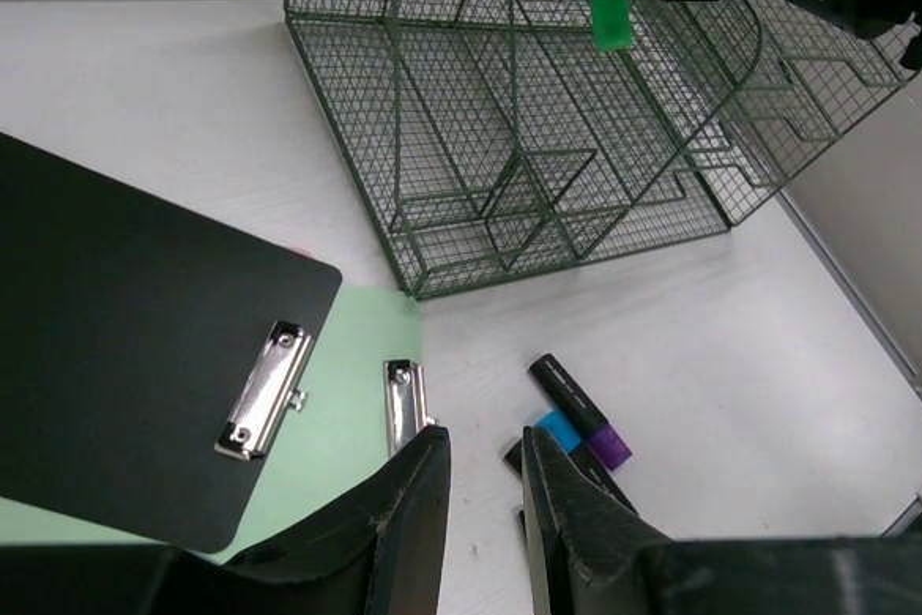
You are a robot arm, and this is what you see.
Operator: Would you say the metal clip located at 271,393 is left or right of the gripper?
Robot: Left.
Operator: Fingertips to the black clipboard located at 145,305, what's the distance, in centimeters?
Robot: 34.4cm.
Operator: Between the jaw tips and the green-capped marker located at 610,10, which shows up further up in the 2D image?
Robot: The green-capped marker located at 610,10.
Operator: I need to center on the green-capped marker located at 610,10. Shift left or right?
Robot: Right.
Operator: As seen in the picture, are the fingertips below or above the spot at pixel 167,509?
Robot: Above.
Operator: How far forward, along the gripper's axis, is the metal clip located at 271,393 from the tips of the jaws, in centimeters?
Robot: 16.0cm.
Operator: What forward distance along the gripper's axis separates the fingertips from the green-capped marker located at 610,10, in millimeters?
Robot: 345mm.
